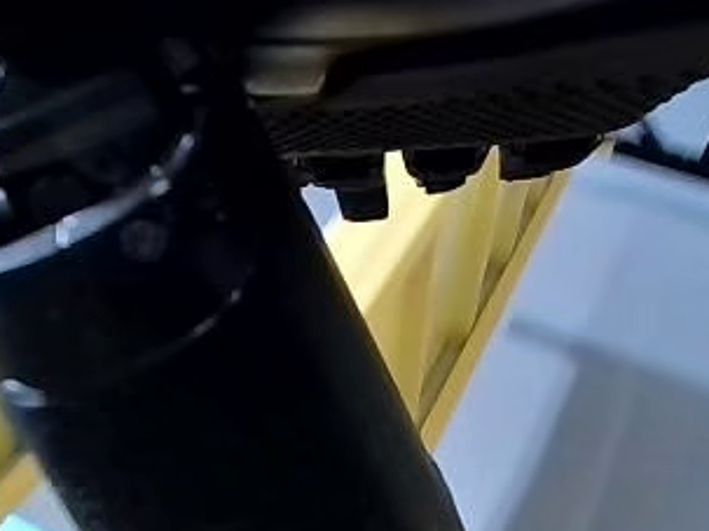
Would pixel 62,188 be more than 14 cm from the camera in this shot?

no

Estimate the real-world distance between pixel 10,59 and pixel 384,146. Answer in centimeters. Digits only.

4

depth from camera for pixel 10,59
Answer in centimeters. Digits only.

6

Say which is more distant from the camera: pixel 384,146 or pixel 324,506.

pixel 384,146

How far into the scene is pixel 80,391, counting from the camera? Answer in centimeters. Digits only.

6

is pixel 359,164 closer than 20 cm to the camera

yes

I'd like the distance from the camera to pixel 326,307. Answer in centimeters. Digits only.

7

